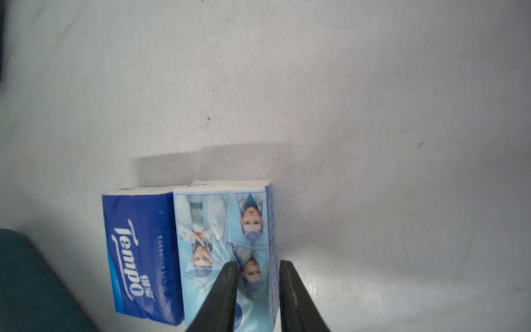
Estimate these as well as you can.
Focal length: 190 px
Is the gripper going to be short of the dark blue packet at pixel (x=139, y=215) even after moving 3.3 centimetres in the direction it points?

No.

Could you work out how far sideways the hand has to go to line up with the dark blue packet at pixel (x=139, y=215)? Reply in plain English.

It's 6.8 centimetres left.

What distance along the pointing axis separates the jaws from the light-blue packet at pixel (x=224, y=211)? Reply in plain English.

1.0 centimetres ahead.

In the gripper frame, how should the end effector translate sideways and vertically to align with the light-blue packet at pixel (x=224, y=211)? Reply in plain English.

The gripper should go 1.7 centimetres left and 2.8 centimetres up.

